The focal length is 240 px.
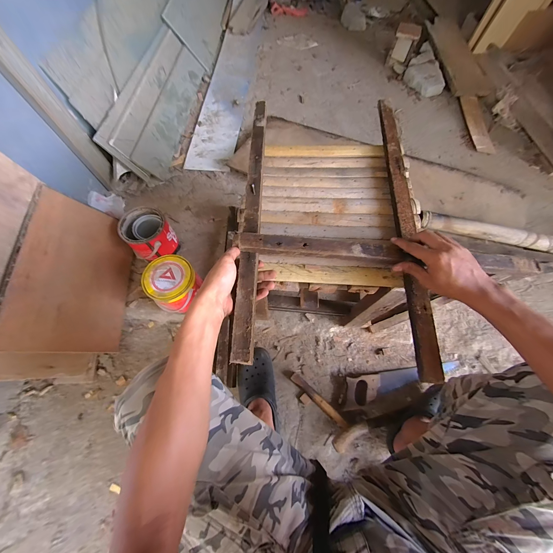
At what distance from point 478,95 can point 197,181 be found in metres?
1.50

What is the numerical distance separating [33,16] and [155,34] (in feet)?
2.00

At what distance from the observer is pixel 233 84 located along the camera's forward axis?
134.1 centimetres

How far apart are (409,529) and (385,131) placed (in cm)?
76.3

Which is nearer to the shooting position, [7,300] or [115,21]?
[7,300]

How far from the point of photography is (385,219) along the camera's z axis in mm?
503

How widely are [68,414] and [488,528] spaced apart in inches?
40.00

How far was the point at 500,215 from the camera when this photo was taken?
3.174 ft

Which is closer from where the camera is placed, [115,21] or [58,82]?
[58,82]

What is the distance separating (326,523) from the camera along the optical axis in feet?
1.17

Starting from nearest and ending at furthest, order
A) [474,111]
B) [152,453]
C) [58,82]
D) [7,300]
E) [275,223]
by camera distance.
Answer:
[152,453], [275,223], [7,300], [58,82], [474,111]

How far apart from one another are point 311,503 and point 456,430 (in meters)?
0.27

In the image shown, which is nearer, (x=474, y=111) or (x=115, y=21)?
(x=115, y=21)

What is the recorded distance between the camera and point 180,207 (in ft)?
3.33

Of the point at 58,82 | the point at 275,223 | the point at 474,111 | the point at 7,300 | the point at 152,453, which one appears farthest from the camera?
the point at 474,111

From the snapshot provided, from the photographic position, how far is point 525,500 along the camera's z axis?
0.970 ft

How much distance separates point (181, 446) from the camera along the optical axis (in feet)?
0.88

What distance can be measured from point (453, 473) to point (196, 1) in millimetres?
2283

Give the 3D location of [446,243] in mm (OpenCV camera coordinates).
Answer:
(271, -53, 376)

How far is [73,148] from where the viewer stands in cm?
84.3

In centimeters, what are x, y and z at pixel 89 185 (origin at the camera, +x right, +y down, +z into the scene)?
(-75.3, -36.5, 95.2)

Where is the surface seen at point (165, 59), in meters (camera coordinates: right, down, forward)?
(-0.554, -1.080, 1.175)

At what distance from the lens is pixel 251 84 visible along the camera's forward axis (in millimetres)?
1339
